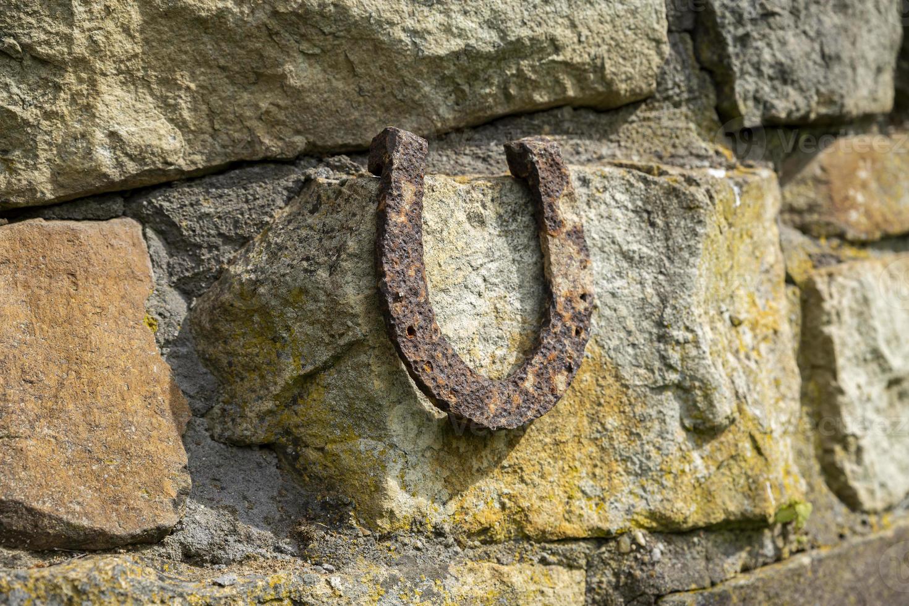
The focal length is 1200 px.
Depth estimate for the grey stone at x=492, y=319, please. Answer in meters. Judging by eye, the grey stone at x=492, y=319 is 0.568 metres from the camera.
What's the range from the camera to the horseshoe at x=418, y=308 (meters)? The horseshoe at x=418, y=308 sits 0.530 metres from the camera.
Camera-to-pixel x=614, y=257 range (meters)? The camera's distance to pixel x=614, y=257 comes out to 0.599 metres.
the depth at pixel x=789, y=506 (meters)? Pixel x=789, y=506 has a depth from the camera of 0.643 metres.
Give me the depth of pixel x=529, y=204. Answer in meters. Pixel x=529, y=204 sits 0.582 metres from the camera.
